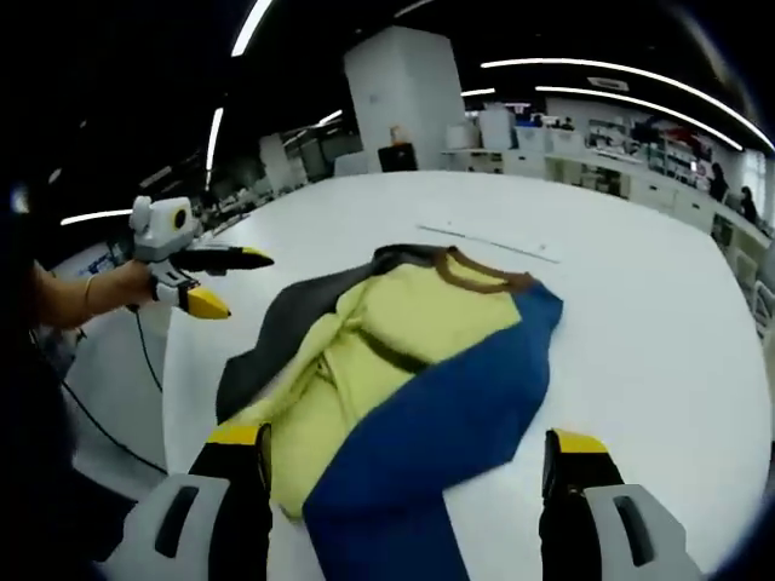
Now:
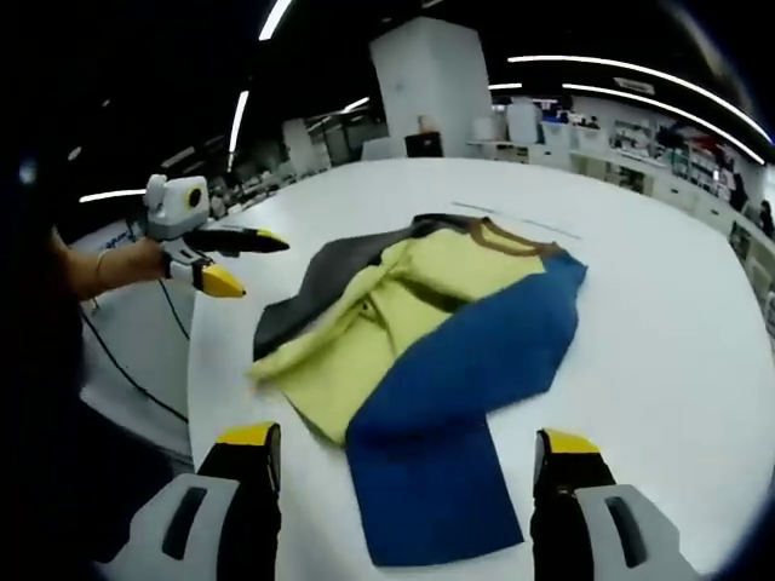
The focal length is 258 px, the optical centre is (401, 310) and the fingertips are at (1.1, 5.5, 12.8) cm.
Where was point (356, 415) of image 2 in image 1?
[315, 489]
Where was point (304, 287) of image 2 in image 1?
[261, 341]
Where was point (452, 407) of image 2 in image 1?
[410, 484]
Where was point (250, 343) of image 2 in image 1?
[214, 402]
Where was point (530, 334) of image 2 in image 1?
[497, 396]
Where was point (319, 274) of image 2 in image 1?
[275, 325]
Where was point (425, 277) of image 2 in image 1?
[381, 332]
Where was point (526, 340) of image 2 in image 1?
[491, 404]
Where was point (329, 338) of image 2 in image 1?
[286, 404]
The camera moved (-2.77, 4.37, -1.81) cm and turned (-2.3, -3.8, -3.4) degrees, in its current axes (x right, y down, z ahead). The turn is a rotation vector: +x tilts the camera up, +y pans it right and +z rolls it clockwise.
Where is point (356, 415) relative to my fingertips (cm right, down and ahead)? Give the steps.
Match in image 1: (315, 489)
Lens distortion: too large to triangulate
Depth by eye ≈ 15.7 cm
Right of the camera ≈ -2.9 cm
Down from the camera ≈ 6.9 cm
From the fingertips = (right, down, depth) − fingertips = (-2.9, 6.9, 15.7) − (1.1, 5.5, 12.8) = (-4.0, 1.4, 2.9) cm
Would closing now pinch that exact spot? no
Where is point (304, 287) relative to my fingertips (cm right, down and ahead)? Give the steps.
Match in image 1: (261, 341)
Lens distortion: too large to triangulate
Depth by eye ≈ 30.4 cm
Right of the camera ≈ -12.0 cm
Down from the camera ≈ -2.9 cm
From the fingertips = (right, down, depth) − fingertips = (-12.0, -2.9, 30.4) − (1.1, 5.5, 12.8) = (-13.1, -8.4, 17.6) cm
Would closing now pinch that exact spot? no
